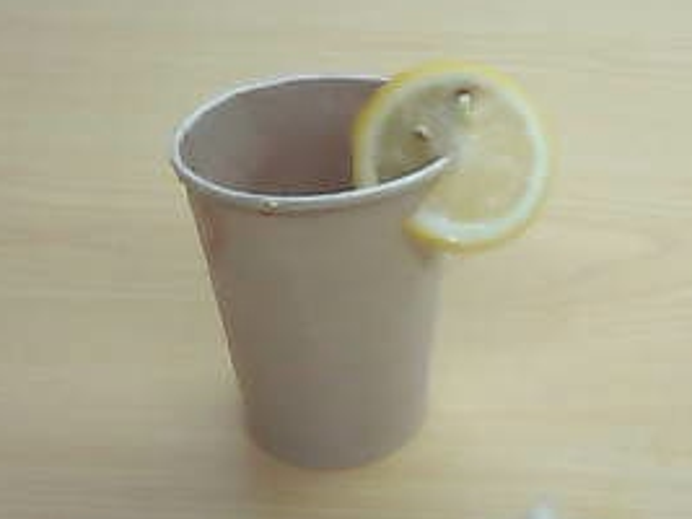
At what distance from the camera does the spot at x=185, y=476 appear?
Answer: The spot at x=185, y=476 appears at a camera distance of 34.1 cm.
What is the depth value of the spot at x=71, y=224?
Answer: The depth of the spot at x=71, y=224 is 46.2 cm.
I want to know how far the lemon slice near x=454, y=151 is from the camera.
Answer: The distance from the camera to the lemon slice near x=454, y=151 is 29.5 cm.
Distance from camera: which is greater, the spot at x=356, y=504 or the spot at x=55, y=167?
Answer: Between the spot at x=356, y=504 and the spot at x=55, y=167, the object deeper in the scene is the spot at x=55, y=167.
